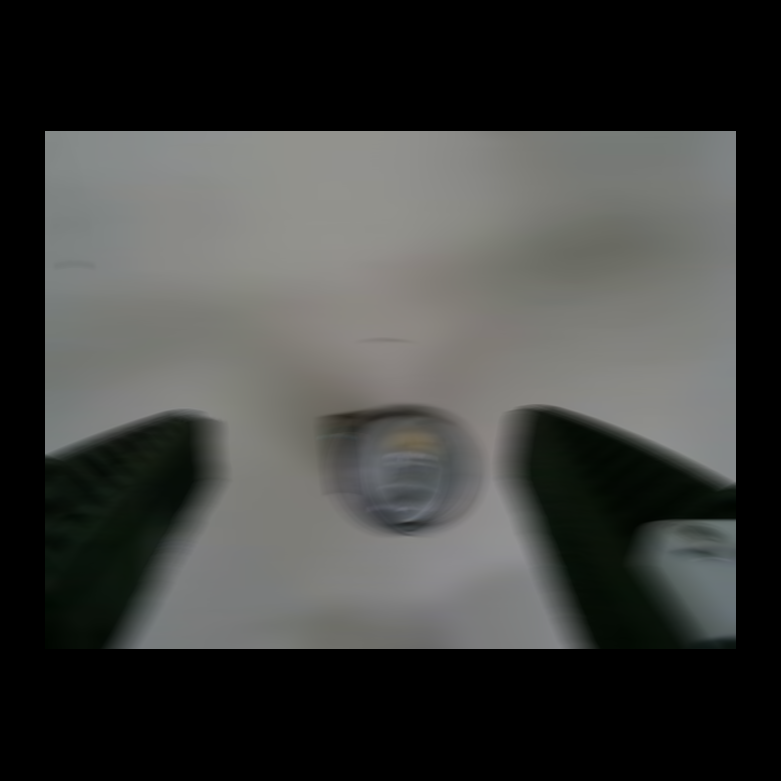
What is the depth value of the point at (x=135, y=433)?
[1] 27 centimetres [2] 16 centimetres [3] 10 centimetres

3

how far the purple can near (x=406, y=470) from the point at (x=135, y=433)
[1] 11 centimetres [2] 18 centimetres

1

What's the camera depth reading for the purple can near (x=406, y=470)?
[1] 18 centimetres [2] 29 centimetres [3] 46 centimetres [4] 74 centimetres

1

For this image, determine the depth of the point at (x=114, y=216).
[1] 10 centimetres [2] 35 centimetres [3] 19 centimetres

2

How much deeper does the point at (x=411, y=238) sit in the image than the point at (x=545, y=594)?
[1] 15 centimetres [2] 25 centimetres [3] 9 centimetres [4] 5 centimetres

4

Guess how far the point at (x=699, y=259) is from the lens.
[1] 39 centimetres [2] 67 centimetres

1

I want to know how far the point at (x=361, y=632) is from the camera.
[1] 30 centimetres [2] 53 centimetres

1

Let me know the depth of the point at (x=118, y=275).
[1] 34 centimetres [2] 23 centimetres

1

